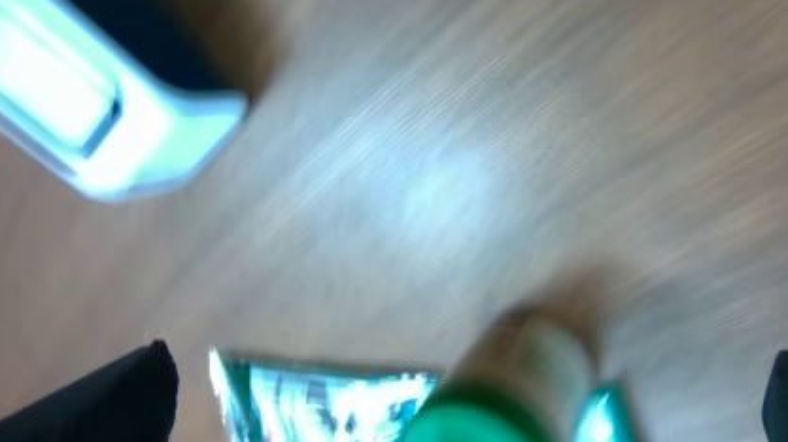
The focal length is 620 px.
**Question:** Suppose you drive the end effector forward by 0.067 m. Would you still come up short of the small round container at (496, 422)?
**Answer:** yes

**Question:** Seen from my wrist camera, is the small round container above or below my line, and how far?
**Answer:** down 0.121 m

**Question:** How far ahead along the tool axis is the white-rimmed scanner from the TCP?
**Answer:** approx. 0.208 m

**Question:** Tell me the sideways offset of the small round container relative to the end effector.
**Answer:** right 0.009 m

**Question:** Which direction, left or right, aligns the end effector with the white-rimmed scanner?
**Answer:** left

